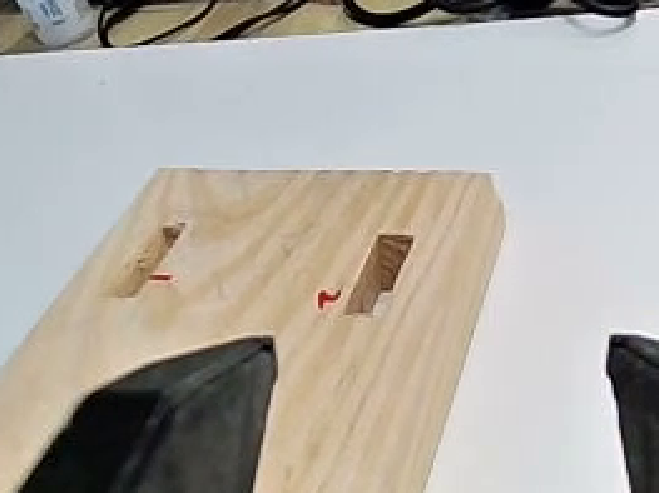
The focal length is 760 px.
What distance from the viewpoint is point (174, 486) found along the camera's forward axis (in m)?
0.072

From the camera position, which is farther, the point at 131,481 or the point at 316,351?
the point at 316,351

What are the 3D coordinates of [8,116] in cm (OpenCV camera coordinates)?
(-17.1, -6.9, 45.3)

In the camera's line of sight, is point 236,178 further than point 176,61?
No

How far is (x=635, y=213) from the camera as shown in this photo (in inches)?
10.20

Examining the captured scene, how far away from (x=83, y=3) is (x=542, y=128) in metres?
0.343

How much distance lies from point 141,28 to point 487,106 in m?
0.272

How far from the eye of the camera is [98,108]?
0.432m

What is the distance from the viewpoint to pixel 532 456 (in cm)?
20.1

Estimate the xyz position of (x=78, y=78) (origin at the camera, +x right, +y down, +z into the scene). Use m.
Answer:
(-0.138, -0.093, 0.465)

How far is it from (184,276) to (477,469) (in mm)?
117

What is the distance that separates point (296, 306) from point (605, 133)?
5.92 inches

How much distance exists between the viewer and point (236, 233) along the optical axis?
10.52 inches

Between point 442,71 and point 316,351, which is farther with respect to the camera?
point 442,71

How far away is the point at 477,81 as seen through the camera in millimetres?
352

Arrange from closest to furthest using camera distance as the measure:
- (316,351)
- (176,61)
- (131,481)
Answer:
(131,481), (316,351), (176,61)

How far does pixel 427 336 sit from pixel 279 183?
0.091 metres

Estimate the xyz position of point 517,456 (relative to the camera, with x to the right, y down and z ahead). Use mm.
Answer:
(52, 59, 202)

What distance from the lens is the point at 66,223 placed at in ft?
1.175

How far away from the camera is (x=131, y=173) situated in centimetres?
37.4

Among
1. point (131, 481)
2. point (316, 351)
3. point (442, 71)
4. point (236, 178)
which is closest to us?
point (131, 481)

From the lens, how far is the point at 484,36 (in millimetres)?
379

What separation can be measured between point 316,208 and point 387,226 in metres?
0.029
